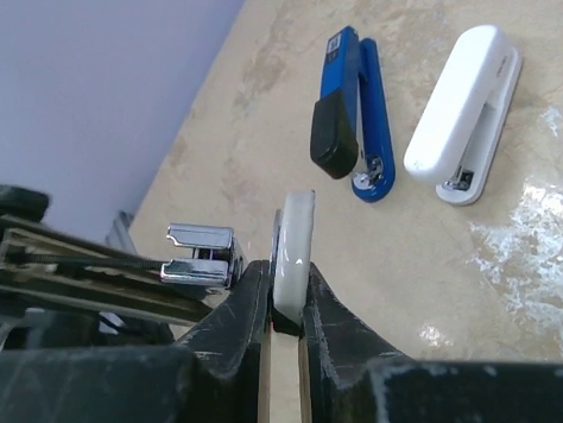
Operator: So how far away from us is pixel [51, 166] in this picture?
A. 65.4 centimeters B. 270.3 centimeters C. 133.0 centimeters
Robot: A
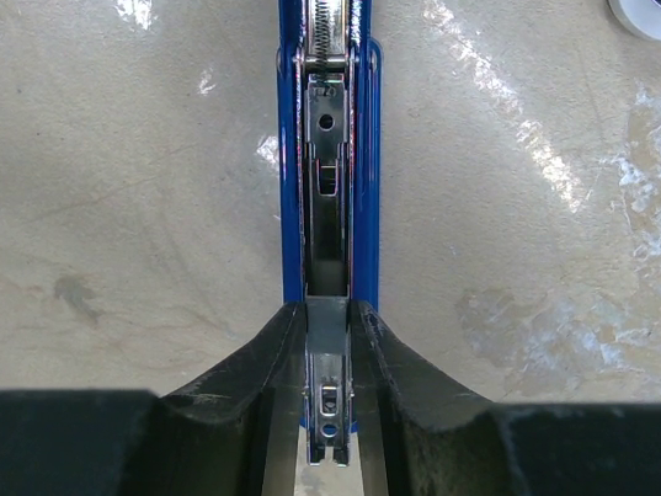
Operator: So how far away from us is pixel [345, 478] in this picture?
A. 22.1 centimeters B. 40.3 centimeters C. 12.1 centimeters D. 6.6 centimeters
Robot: A
